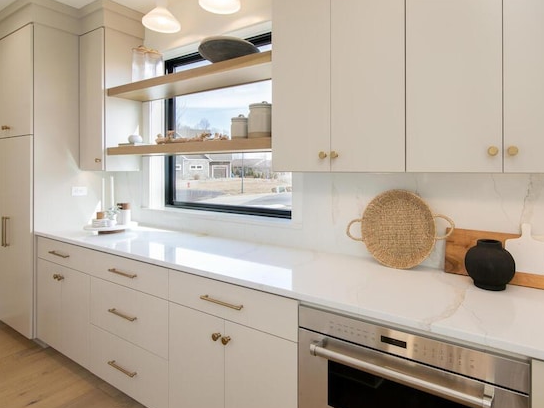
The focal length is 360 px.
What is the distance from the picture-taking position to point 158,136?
2.62 m

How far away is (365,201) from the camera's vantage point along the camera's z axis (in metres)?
1.87

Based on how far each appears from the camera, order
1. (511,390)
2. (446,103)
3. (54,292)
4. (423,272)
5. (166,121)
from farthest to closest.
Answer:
(166,121) → (54,292) → (423,272) → (446,103) → (511,390)

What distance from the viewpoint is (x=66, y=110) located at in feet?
9.50

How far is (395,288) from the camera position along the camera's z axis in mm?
1388

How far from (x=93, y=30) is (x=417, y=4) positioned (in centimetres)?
247

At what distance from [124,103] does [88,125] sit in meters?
0.32

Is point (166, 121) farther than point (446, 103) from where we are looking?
Yes

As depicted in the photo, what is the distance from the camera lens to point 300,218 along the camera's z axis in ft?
6.98

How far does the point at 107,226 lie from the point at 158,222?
1.30 feet

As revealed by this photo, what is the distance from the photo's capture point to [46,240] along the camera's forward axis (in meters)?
2.67

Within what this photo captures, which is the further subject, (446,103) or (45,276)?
(45,276)

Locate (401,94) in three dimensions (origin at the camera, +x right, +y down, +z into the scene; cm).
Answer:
(50, -42, 140)

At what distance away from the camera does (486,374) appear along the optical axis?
0.99 metres

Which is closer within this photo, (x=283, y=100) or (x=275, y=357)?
(x=275, y=357)

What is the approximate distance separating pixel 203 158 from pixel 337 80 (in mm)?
1548

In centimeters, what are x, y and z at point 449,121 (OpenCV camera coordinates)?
(65, -30, 130)

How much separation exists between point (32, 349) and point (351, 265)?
259 centimetres

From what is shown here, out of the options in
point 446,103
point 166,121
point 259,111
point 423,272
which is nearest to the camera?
point 446,103

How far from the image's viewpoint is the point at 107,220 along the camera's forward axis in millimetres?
2735

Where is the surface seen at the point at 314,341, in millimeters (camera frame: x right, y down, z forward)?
(155, 498, 1299)

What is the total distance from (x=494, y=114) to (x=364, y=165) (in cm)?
49

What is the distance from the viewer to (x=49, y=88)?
2.79m
